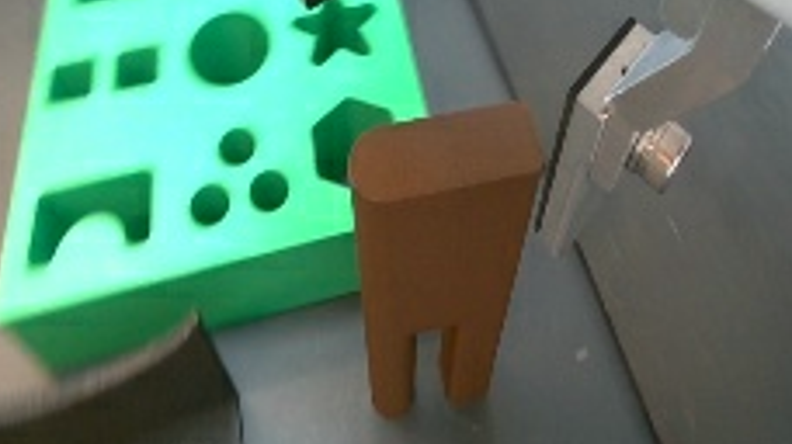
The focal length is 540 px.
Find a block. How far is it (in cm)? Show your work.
Position in the image: (189, 133)
Endpoints: (19, 165), (423, 94)
Size in pixels = √((423 − 19)² + (165 − 94)²) = 410 px
Real size ≈ 23.0 cm
Depth = focal length × real size ÷ size in pixels = 540 × 23.0 ÷ 410 = 30.3 cm
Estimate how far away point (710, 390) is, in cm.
26.4
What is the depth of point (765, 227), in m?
0.26
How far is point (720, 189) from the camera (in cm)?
27.5
